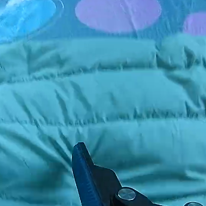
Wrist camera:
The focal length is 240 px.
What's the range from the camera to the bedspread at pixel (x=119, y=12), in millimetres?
About 331 millimetres from the camera.

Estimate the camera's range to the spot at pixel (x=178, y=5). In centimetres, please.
That's 33.7 centimetres.

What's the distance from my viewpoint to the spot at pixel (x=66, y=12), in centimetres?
Maybe 34.3 centimetres.

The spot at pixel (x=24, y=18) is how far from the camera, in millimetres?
The depth is 340 millimetres.

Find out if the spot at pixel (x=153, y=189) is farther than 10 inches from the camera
no

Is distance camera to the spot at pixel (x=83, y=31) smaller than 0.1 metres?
no

